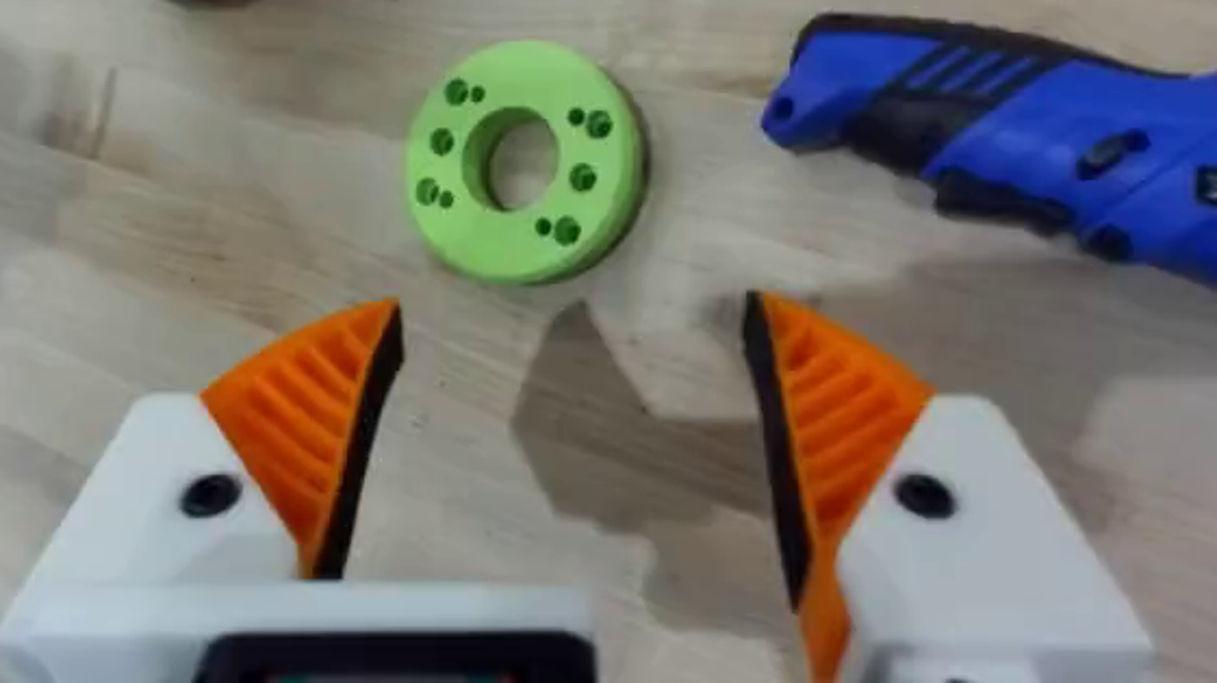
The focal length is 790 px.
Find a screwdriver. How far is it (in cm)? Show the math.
Location: (1027, 124)
Edges: (992, 219), (1039, 38)
Size in pixels = √((1039 − 992)² + (219 − 38)²) = 187 px
Actual size ≈ 5.2 cm
Depth = focal length × actual size / size in pixels = 790 × 5.2 / 187 = 22.0 cm
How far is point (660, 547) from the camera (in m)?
0.276
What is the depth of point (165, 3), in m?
0.373
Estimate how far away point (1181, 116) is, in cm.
19.9
